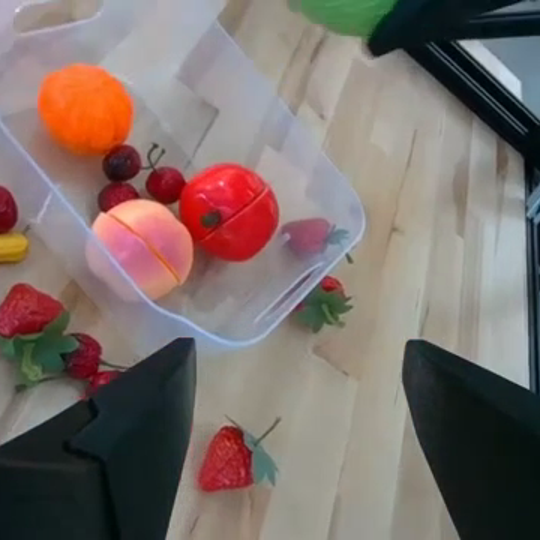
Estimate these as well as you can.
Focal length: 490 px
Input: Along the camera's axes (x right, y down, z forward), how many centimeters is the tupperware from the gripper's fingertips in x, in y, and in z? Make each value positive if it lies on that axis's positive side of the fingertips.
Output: (-4.2, -14.0, 25.8)
